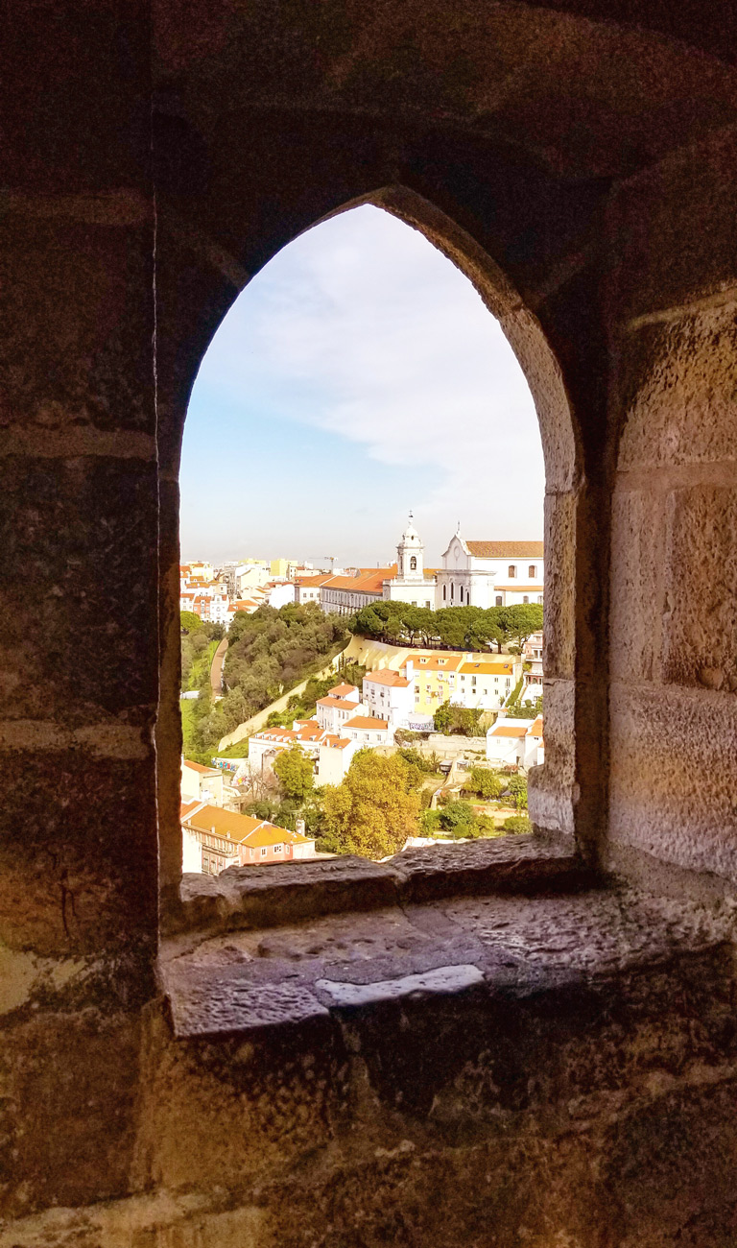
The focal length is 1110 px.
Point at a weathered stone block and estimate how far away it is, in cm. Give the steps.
Pixel: (637, 585)
Opposite edges: (635, 679), (637, 492)
Apparent size = √((637 - 635)² + (679 - 492)²) = 187 px
True size ≈ 35.4 cm
Depth = focal length · true size / apparent size = 1110 · 35.4 / 187 = 210.1 cm
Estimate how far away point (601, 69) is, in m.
1.873
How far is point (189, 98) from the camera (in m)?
1.884
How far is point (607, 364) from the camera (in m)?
2.153
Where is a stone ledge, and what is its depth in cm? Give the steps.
Pixel: (375, 884)
Opposite edges: (181, 906), (578, 861)
Apparent size = √((578 - 181)² + (906 - 861)²) = 400 px
True size ≈ 74.2 cm
Depth = focal length · true size / apparent size = 1110 · 74.2 / 400 = 205.9 cm
